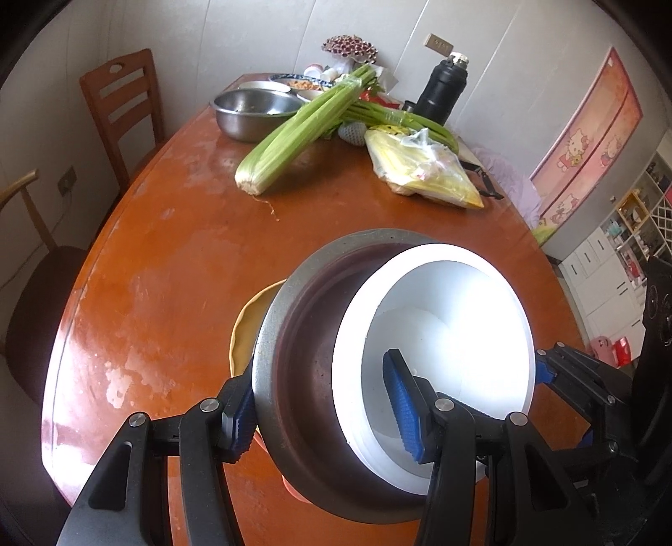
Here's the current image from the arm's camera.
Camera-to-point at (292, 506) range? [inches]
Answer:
5.4 inches
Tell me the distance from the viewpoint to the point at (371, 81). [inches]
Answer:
15.5 inches
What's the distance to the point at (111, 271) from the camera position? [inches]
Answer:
7.5 inches
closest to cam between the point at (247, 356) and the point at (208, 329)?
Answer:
the point at (247, 356)
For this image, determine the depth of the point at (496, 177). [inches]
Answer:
42.4 inches
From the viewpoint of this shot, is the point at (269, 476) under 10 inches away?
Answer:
yes
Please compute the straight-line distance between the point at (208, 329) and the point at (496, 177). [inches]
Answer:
57.1 inches
